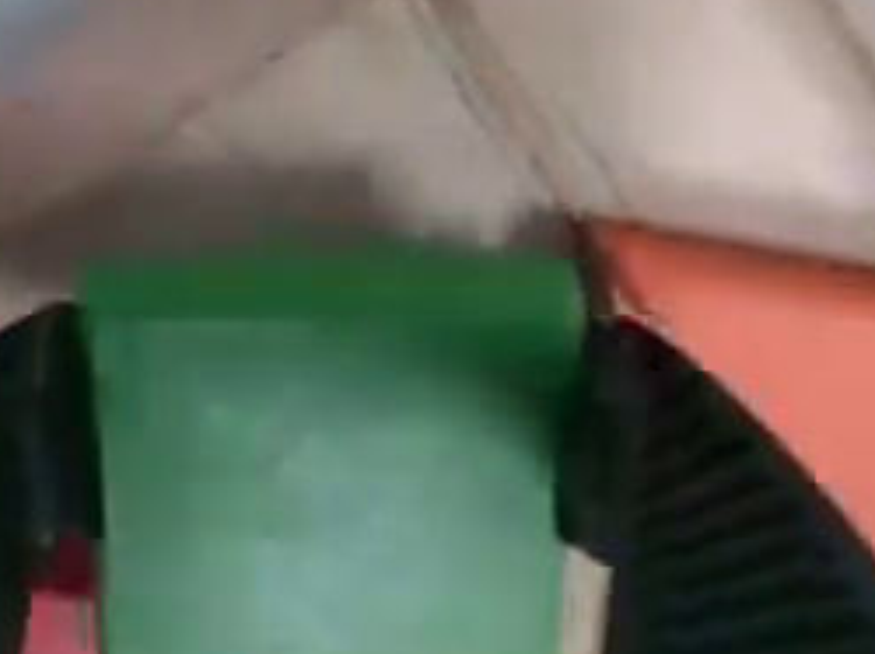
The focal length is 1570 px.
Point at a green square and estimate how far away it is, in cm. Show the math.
Location: (323, 515)
Opposite edges: (99, 473), (554, 473)
Span in pixels = 554 - 99 = 455 px
Actual span ≈ 3.4 cm
Depth = focal length · actual span / span in pixels = 1570 · 3.4 / 455 = 11.7 cm
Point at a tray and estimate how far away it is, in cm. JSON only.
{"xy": [131, 71], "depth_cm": 11.7}
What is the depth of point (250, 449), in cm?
11.7
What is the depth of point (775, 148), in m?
0.123
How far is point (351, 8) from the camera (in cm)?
11.8
